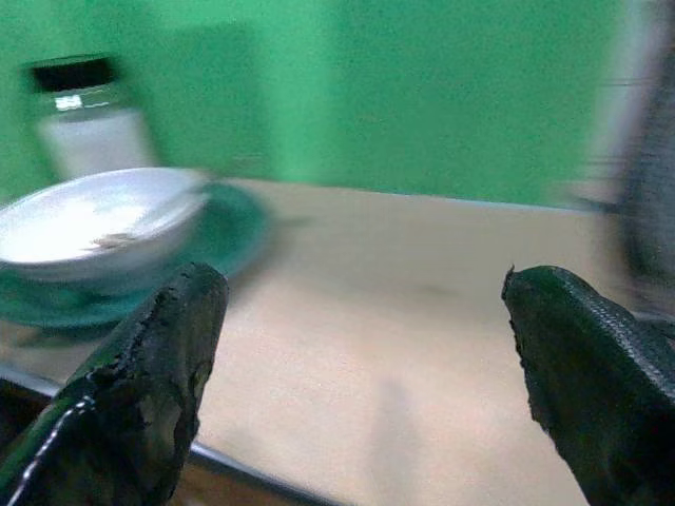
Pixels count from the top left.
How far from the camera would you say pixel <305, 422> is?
approximately 8.9 inches

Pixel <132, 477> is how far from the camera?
approximately 2.4 inches

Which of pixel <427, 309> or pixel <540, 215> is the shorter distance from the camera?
pixel <427, 309>

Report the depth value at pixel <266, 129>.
approximately 19.1 inches

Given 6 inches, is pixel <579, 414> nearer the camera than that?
yes

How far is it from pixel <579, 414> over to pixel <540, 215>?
approximately 13.9 inches

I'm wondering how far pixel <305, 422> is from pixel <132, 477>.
approximately 6.9 inches

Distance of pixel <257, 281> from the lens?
approximately 13.3 inches

